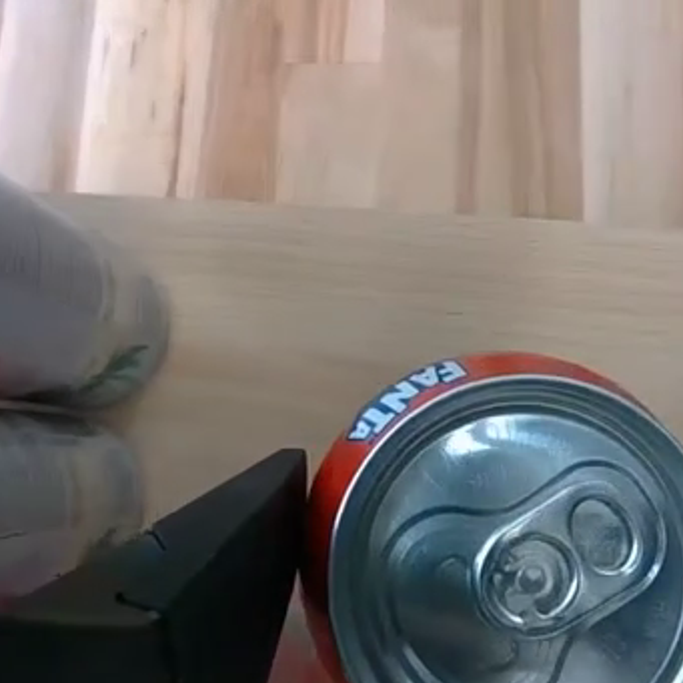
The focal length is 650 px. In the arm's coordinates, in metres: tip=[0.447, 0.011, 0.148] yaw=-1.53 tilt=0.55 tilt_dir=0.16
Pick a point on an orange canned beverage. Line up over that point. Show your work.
Orange canned beverage: pixel (517, 541)
Spot straight below the gripper: (476, 478)
Gap right in the image ≈ 0.006 m
Gap up in the image ≈ -0.009 m
Image right, in the arm's axes = (cos(yaw), sin(yaw)) = (cos(-1.53), sin(-1.53)) = (0.041, -0.999)
Image up, in the arm's axes = (-sin(yaw), cos(yaw)) = (0.999, 0.041)
Move = gap right × image right + gap up × image up = 0.006 × (0.041, -0.999) + (-0.009) × (0.999, 0.041) = (-0.009, -0.006) m
Target = tip + move = (0.447, 0.011) + (-0.009, -0.006) = (0.438, 0.005) m
Distance to move = √((-0.009)² + (-0.006)²) = 0.011 m
Lined up before the move (within 0.02 m)? 0.011 < 0.02, so yes
